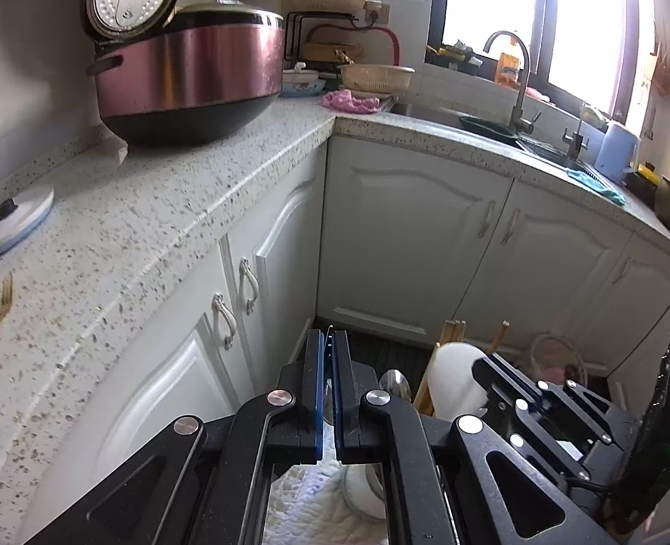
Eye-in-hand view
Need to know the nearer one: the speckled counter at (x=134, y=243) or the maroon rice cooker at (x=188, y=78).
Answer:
It looks like the speckled counter is nearer.
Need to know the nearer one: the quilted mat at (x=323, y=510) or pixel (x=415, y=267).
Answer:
It looks like the quilted mat at (x=323, y=510) is nearer.
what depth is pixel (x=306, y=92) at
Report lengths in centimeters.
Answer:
76.0 cm, roughly.
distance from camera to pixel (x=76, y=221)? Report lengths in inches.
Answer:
Close to 9.1 in.
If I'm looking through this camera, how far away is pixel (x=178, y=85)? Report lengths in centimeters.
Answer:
Roughly 29.4 cm.
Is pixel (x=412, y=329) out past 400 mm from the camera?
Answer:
yes
